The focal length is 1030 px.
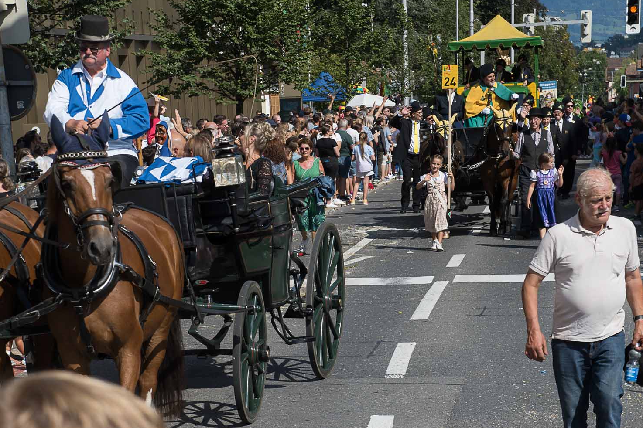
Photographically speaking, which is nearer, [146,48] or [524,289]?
[524,289]

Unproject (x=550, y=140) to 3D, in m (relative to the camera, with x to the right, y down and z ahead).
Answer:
(3.76, -1.21, 17.06)

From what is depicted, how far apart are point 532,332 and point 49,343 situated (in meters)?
3.01

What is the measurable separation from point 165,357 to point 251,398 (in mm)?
767

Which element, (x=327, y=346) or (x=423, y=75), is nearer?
(x=327, y=346)

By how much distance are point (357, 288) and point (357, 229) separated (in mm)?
5942

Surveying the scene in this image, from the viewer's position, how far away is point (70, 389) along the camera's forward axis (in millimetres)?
1588

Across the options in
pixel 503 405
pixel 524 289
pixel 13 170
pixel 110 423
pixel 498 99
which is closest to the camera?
pixel 110 423

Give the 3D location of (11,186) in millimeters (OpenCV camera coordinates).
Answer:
(-2632, -230, 8621)

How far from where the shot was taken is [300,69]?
95.1 feet

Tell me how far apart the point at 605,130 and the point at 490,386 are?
21658 millimetres

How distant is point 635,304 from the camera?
5890mm

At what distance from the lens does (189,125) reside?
22.6 meters

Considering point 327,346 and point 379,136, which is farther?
point 379,136

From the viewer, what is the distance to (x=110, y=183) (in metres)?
5.71

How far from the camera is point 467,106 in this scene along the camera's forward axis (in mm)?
19078

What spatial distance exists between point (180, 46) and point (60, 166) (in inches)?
924

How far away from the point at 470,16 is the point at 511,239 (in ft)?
190

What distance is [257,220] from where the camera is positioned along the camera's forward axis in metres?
7.63

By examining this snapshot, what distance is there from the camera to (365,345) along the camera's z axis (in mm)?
9843

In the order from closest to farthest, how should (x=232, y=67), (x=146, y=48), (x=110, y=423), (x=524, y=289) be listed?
1. (x=110, y=423)
2. (x=524, y=289)
3. (x=232, y=67)
4. (x=146, y=48)

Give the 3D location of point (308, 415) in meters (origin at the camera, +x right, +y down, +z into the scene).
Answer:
(-0.10, 1.48, 7.60)

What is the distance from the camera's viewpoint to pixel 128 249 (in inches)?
243
